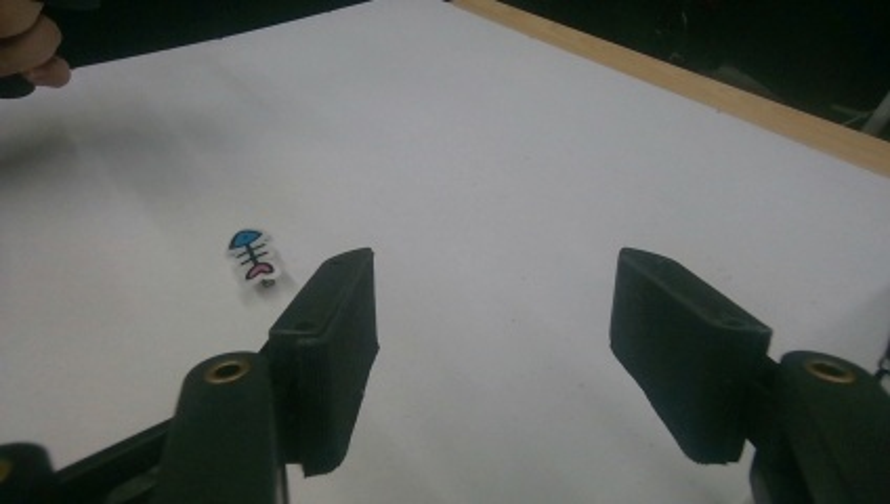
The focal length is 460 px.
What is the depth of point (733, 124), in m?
0.349
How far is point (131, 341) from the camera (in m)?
0.206
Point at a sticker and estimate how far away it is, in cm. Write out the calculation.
Location: (252, 253)
Endpoints: (234, 268), (274, 249)
Size in pixels = √((274 − 234)² + (268 − 249)²) = 44 px
True size ≈ 2.2 cm
Depth = focal length × true size / size in pixels = 460 × 2.2 / 44 = 23.0 cm
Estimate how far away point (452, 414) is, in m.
0.181
